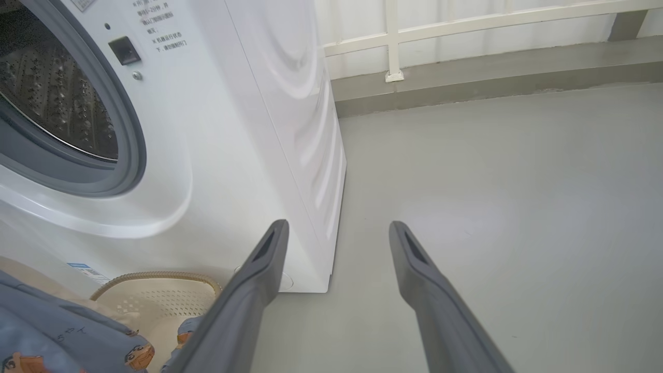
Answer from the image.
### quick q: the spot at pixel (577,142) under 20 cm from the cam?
no

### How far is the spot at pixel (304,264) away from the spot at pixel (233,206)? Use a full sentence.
The spot at pixel (304,264) and the spot at pixel (233,206) sit about 12.5 cm from each other.

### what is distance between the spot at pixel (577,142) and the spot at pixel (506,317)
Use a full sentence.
Taking depth into account, the spot at pixel (577,142) and the spot at pixel (506,317) are 43.5 cm apart.

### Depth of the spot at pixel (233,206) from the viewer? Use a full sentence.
From the viewpoint of this photo, the spot at pixel (233,206) is 26.8 cm away.

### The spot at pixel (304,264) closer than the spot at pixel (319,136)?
yes

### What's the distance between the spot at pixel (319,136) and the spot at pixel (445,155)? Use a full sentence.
Between the spot at pixel (319,136) and the spot at pixel (445,155), the distance is 33.5 cm.

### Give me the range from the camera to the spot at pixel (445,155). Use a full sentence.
Measured from the camera, the spot at pixel (445,155) is 58.2 cm away.

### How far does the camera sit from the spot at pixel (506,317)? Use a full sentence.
The estimated depth of the spot at pixel (506,317) from the camera is 33.9 cm.

